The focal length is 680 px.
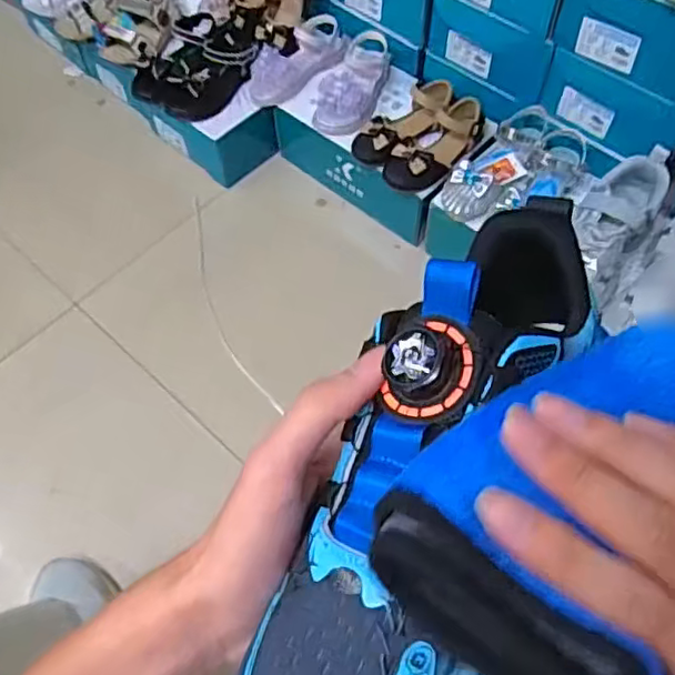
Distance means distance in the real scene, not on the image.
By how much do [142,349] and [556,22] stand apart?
0.76 metres

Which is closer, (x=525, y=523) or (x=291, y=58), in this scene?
(x=525, y=523)

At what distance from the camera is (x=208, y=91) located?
1111 millimetres

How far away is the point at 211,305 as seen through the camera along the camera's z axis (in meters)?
1.06

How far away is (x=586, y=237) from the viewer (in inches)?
34.27

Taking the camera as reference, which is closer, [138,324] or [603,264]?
[603,264]

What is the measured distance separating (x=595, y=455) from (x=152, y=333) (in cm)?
93.1

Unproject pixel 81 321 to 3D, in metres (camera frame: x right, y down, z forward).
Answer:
(-0.402, -0.025, 1.065)

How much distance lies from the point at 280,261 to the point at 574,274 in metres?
0.85

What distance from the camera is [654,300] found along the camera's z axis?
2.780 ft

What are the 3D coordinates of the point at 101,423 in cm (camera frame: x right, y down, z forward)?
(-35.5, 13.0, 102.1)

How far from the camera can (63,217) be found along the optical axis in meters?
1.10

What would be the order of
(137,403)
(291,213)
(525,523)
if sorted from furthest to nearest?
(291,213)
(137,403)
(525,523)

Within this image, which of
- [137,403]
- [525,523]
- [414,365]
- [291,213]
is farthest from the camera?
[291,213]

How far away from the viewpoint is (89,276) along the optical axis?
109.0 cm

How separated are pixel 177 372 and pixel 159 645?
31.83 inches

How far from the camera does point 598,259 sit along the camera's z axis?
86.4 centimetres

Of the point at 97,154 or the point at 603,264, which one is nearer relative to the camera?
the point at 603,264

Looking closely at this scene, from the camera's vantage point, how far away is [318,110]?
1093 millimetres

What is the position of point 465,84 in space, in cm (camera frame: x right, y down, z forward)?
(20.5, -40.4, 108.4)

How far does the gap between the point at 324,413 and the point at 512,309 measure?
10.6 cm

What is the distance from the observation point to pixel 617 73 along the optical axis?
0.90m

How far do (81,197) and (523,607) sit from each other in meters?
1.07
